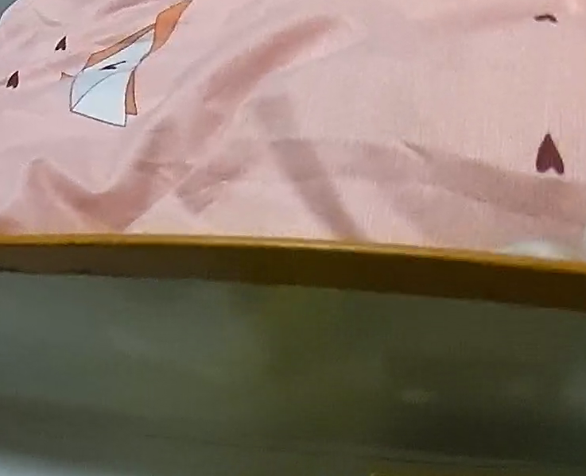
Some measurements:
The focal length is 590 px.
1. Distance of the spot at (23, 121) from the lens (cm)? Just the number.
34.9
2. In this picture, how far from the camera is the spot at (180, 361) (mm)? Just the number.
147
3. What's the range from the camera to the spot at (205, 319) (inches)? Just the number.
5.0
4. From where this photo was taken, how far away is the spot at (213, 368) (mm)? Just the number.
147
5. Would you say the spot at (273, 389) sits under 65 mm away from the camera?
No
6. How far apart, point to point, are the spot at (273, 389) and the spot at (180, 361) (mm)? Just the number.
26
